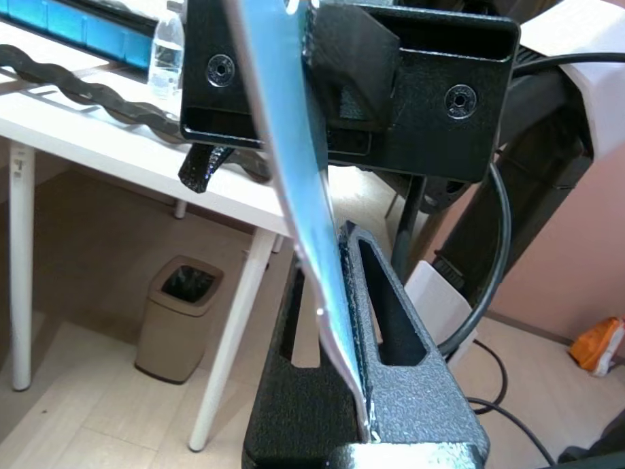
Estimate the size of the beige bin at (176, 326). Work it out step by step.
True size ≈ 35.2 cm
Opposite edges: (164, 380), (192, 259)
Size in pixels = √((192 − 164)² + (380 − 259)²) = 124 px
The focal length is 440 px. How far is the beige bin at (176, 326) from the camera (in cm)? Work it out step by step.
Depth = focal length × true size / size in pixels = 440 × 35.2 / 124 = 124.9 cm
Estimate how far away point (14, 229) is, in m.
0.838
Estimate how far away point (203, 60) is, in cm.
14.4
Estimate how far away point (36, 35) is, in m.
1.073
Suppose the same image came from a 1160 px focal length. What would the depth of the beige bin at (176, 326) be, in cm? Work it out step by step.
Depth = focal length × true size / size in pixels = 1160 × 35.2 / 124 = 329.3 cm
